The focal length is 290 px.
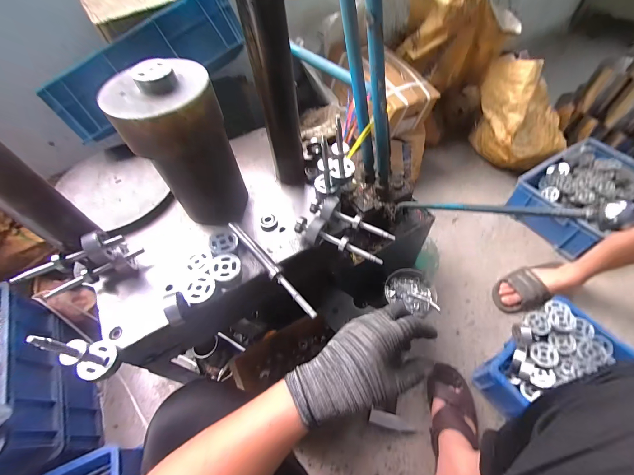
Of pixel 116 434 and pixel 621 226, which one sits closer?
pixel 621 226

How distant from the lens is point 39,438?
613 mm

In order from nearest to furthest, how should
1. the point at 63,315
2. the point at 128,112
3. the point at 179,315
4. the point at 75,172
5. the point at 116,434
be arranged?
the point at 128,112, the point at 179,315, the point at 63,315, the point at 75,172, the point at 116,434

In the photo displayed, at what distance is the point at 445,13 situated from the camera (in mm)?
842

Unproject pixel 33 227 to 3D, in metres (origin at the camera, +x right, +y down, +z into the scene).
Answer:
(-0.421, -0.014, 0.434)

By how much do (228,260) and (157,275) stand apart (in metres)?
0.16

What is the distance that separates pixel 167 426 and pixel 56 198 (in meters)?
0.37

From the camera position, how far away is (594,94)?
3.779 ft

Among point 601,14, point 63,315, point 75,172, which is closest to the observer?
point 63,315

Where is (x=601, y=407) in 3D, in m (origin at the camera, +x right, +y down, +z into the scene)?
(0.347, 0.206, 0.355)

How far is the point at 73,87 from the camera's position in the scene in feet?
2.00

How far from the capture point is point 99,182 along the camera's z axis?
0.64 m

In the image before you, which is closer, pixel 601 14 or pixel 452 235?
pixel 452 235

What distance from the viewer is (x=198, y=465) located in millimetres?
291

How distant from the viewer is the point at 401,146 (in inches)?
42.36

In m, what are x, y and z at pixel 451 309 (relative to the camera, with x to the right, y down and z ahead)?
(0.420, 0.225, 0.913)

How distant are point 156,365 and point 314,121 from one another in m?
0.79

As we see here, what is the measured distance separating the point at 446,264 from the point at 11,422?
3.848 ft

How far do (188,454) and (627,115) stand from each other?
1.65m

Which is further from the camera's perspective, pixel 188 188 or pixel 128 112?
pixel 188 188

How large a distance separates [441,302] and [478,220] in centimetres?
37.6

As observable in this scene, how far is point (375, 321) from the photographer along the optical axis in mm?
328

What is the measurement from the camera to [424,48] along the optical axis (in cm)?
100.3
